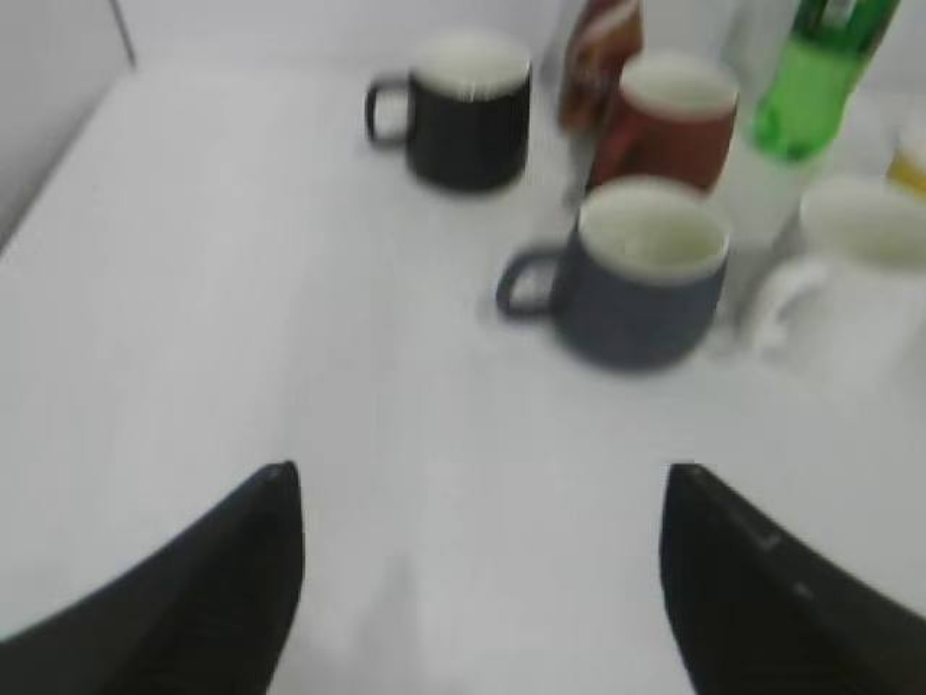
> In this picture, how far from the camera is the charcoal mug at pixel (x=644, y=275), in meters?
About 0.342m.
> Which way is the charcoal mug at pixel (x=644, y=275) from the fingertips, left or right, and how far, in meters?
0.083m to the right.
